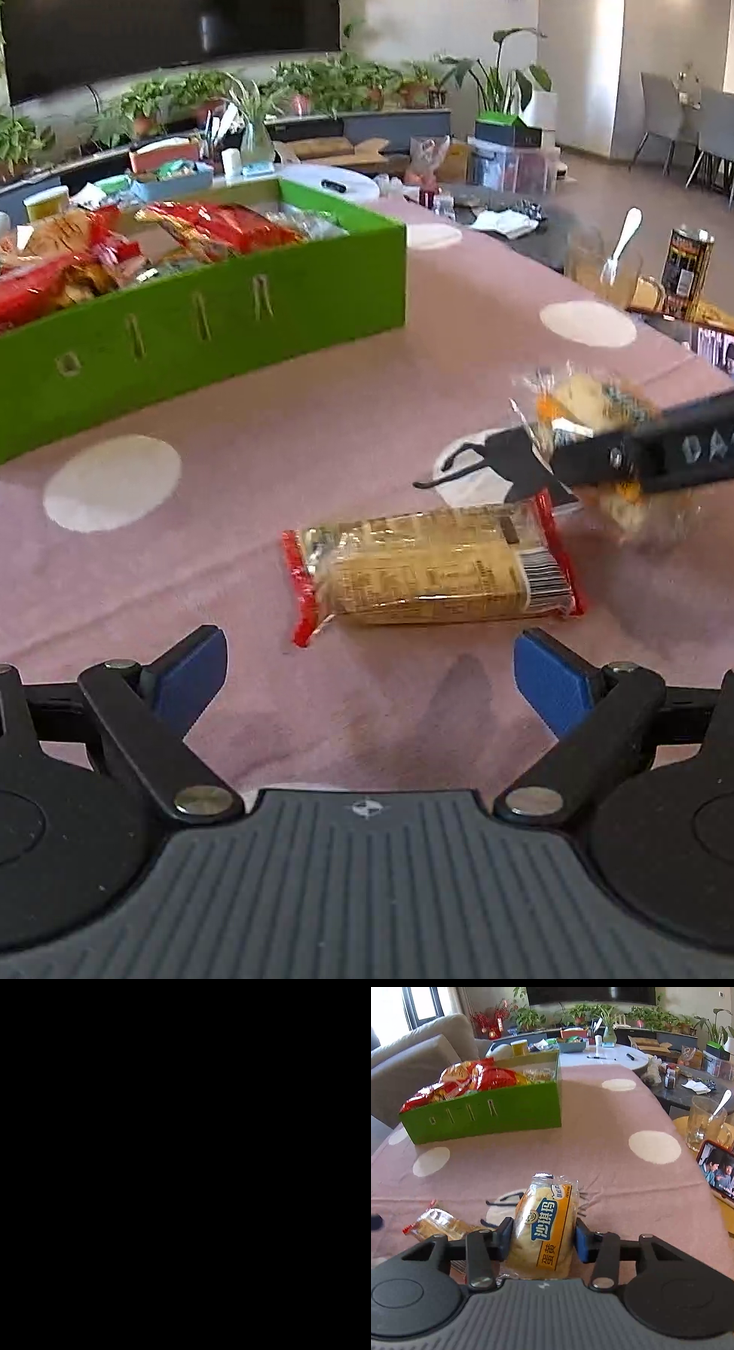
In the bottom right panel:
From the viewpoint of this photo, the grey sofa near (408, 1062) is 0.48 m away.
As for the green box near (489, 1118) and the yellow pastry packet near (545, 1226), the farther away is the green box.
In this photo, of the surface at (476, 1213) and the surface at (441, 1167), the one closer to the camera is the surface at (476, 1213).
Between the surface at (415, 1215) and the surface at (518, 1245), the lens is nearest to the surface at (518, 1245).
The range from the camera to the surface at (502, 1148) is 0.27 m.
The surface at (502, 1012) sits 1.87 m from the camera.
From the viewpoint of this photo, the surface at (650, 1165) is 0.22 m away.
